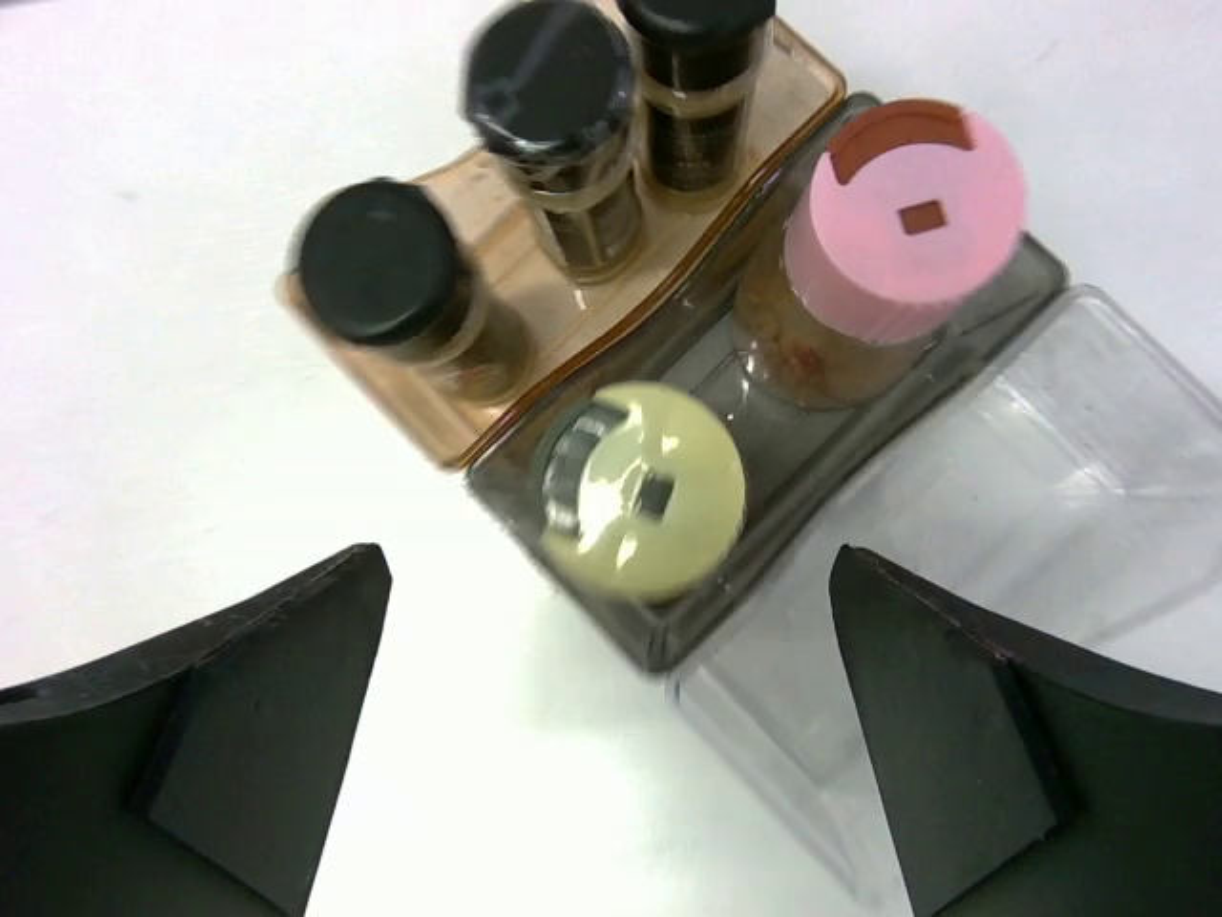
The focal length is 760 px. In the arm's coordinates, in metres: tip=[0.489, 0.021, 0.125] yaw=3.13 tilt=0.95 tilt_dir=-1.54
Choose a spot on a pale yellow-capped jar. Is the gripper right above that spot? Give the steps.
Pale yellow-capped jar: pixel (640, 488)
Spot straight below the gripper: (609, 558)
Offset right in the picture ~ 0.007 m
Offset up in the picture ~ 0.015 m
Picture right, in the arm's axes = (cos(yaw), sin(yaw)) = (cos(3.13), sin(3.13)) = (-1.000, 0.012)
Picture up, in the arm's axes = (-sin(yaw), cos(yaw)) = (-0.012, -1.000)
Move = offset right * picture right + offset up * picture up = 0.007 * (-1.000, 0.012) + 0.015 * (-0.012, -1.000) = (-0.007, -0.015) m
Target = tip + move = (0.489, 0.021) + (-0.007, -0.015) = (0.482, 0.006) m
Distance to move = sqrt((-0.007)**2 + (-0.015)**2) = 0.017 m
Lined up (within 0.02 m)? 0.017 < 0.02, so yes
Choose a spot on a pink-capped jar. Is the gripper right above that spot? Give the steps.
Pink-capped jar: pixel (915, 209)
Spot straight below the gripper: (609, 558)
Offset right in the picture ~ 0.067 m
Offset up in the picture ~ 0.074 m
Picture right, in the arm's axes = (cos(yaw), sin(yaw)) = (cos(3.13), sin(3.13)) = (-1.000, 0.012)
Picture up, in the arm's axes = (-sin(yaw), cos(yaw)) = (-0.012, -1.000)
Move = offset right * picture right + offset up * picture up = 0.067 * (-1.000, 0.012) + 0.074 * (-0.012, -1.000) = (-0.068, -0.073) m
Target = tip + move = (0.489, 0.021) + (-0.068, -0.073) = (0.421, -0.052) m
Distance to move = sqrt((-0.068)**2 + (-0.073)**2) = 0.100 m
Lined up (within 0.02 m)? 0.100 >= 0.02, so no
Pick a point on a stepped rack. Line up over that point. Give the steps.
Stepped rack: pixel (1089, 480)
Spot straight below the gripper: (609, 558)
Offset right in the picture ~ 0.157 m
Offset up in the picture ~ 0.021 m
Picture right, in the arm's axes = (cos(yaw), sin(yaw)) = (cos(3.13), sin(3.13)) = (-1.000, 0.012)
Picture up, in the arm's axes = (-sin(yaw), cos(yaw)) = (-0.012, -1.000)
Move = offset right * picture right + offset up * picture up = 0.157 * (-1.000, 0.012) + 0.021 * (-0.012, -1.000) = (-0.157, -0.019) m
Target = tip + move = (0.489, 0.021) + (-0.157, -0.019) = (0.332, 0.002) m
Distance to move = sqrt((-0.157)**2 + (-0.019)**2) = 0.158 m
Lined up to begin with (within 0.02 m)? 0.158 >= 0.02, so no
